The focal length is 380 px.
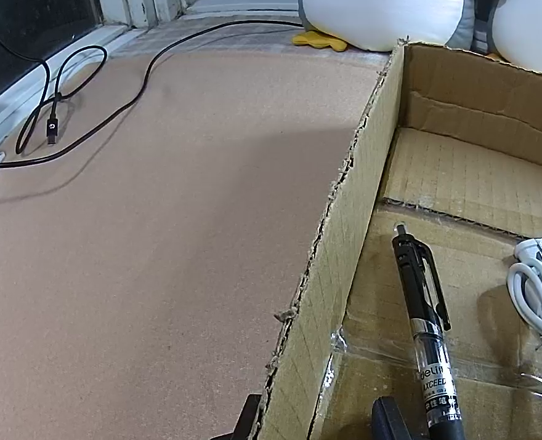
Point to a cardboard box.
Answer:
(344, 207)

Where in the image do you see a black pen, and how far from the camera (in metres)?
[427,330], 0.123 metres

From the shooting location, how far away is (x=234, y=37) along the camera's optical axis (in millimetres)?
403

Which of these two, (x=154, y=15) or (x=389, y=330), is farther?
(x=154, y=15)

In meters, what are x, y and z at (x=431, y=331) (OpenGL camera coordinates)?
(0.057, -0.039, -0.123)

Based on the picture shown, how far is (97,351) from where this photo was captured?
0.490 ft

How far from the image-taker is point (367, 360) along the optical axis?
0.424ft

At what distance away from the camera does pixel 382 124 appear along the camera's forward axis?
167mm

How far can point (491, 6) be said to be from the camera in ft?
1.00

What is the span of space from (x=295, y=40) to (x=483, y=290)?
0.32 meters

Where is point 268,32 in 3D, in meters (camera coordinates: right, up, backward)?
(-0.009, 0.219, -0.403)

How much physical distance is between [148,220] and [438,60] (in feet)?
0.62

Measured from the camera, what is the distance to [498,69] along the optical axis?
0.612 ft

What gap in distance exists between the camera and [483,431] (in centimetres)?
10.3

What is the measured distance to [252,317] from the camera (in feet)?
0.50

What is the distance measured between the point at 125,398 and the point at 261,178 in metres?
0.13

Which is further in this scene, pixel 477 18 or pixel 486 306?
pixel 477 18

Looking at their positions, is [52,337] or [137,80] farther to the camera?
[137,80]

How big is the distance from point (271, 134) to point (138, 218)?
9.9 cm
